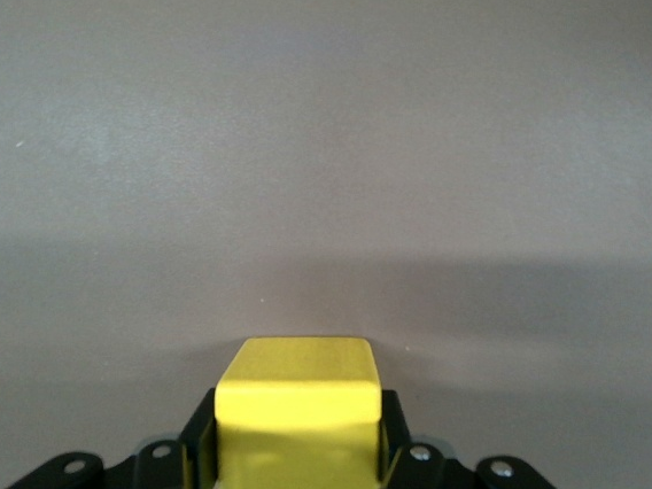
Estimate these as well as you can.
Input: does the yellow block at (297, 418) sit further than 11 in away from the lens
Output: No
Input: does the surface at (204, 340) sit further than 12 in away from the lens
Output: No
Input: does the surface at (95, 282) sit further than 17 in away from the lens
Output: No
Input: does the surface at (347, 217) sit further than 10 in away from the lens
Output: No
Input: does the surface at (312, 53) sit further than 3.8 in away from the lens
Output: Yes
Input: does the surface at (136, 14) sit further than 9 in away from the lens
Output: No
